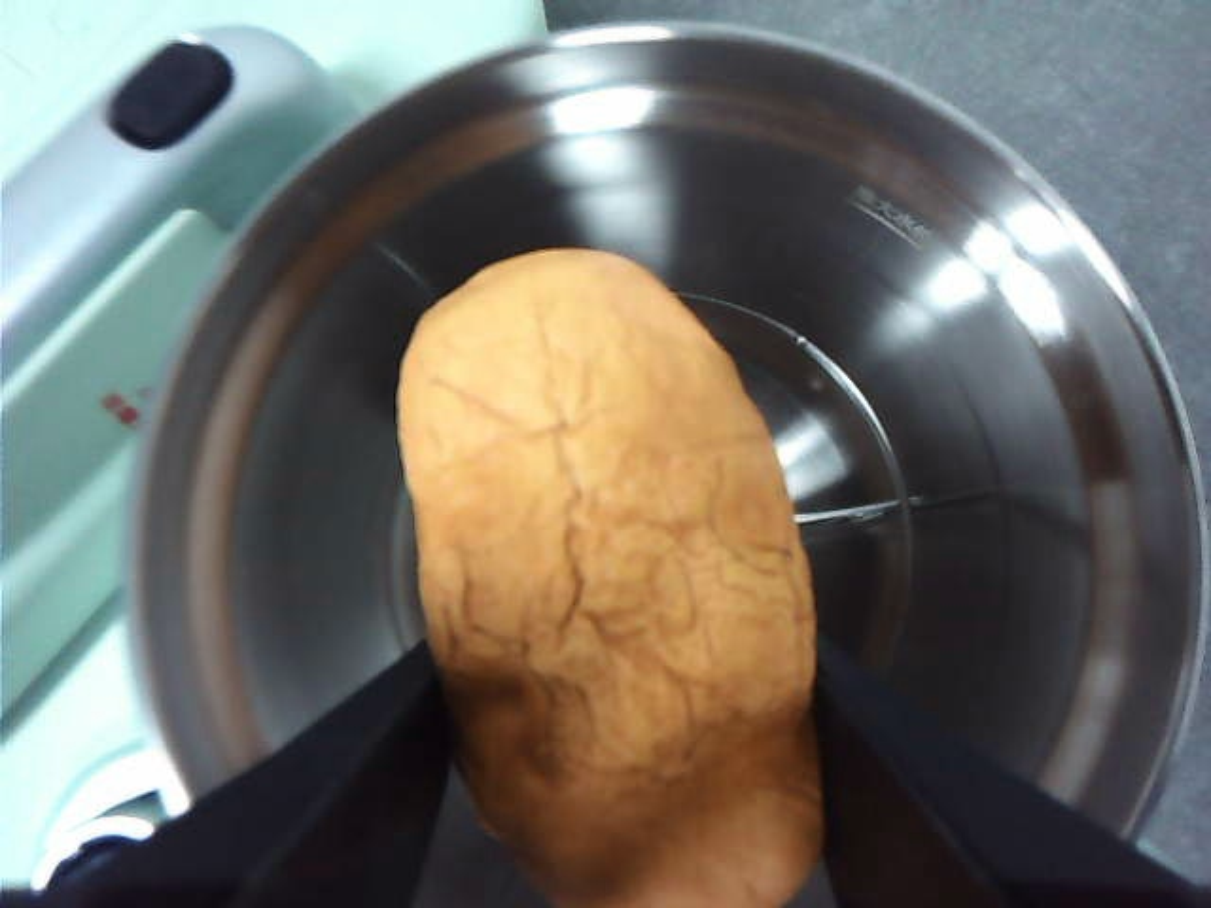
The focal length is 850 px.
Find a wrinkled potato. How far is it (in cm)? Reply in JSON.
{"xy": [606, 570], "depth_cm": 9.5}
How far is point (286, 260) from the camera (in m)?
0.136
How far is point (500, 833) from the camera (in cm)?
10.0
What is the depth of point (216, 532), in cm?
13.2
